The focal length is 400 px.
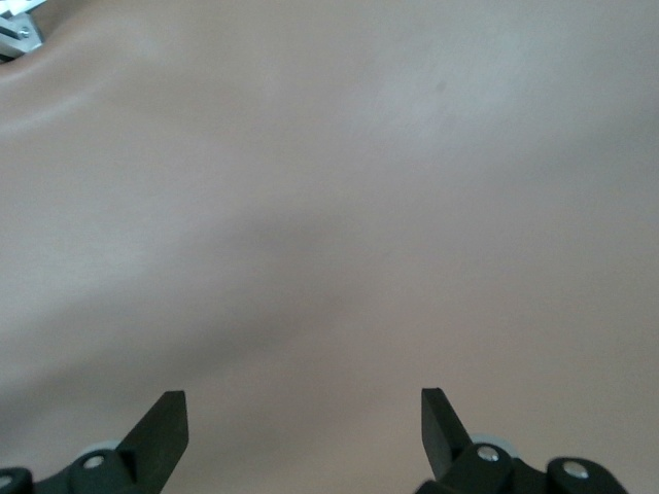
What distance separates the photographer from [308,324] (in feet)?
1.723

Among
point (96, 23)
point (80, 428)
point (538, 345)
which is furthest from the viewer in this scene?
point (80, 428)

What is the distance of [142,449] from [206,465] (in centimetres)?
54.2

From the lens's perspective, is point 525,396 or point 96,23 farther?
point 525,396

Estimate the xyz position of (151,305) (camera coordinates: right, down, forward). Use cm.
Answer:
(-23.8, 7.5, 52.5)

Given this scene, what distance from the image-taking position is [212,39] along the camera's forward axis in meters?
0.461

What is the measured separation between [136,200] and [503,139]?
1.486ft

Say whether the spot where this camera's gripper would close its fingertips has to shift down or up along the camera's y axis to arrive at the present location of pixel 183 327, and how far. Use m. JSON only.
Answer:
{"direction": "down", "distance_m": 0.046}

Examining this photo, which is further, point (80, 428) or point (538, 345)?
point (80, 428)

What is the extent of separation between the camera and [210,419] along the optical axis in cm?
55.9

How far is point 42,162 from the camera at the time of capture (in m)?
0.492

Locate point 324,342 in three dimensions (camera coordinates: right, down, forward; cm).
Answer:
(-1.0, 12.4, 52.9)

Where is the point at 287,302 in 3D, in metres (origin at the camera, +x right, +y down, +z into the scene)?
(-0.058, 0.070, 0.521)

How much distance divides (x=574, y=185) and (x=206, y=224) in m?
0.451

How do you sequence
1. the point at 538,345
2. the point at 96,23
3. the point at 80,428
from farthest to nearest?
the point at 80,428, the point at 538,345, the point at 96,23

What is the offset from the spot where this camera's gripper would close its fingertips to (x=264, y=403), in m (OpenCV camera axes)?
(-0.084, 0.156, 0.387)

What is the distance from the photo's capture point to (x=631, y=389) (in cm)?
51.7

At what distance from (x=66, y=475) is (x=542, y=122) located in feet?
1.697

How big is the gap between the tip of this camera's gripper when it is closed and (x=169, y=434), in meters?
0.054

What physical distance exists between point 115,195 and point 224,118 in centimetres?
16.9

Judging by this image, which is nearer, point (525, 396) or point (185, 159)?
point (185, 159)

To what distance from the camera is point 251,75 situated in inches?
18.39

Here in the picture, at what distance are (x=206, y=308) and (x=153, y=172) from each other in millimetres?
185

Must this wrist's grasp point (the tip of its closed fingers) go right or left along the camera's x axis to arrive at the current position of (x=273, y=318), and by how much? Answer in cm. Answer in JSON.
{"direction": "left", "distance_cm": 6.7}

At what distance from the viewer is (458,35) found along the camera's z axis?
0.445 m

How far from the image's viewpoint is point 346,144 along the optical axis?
0.477 metres

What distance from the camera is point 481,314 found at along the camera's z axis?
1.668 feet
